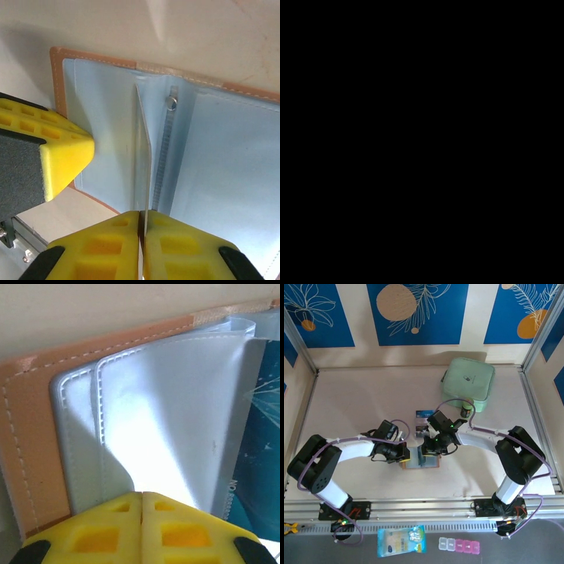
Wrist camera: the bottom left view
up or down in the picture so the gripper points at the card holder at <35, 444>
Up.
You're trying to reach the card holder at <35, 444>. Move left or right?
Left.
